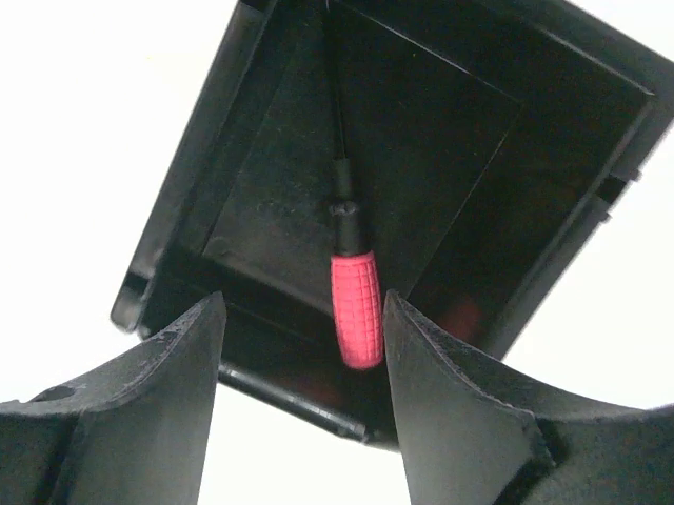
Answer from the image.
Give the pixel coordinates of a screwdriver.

(356, 306)

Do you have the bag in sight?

No

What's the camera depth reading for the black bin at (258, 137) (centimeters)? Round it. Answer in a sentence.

The scene depth at the black bin at (258, 137) is 20 centimeters.

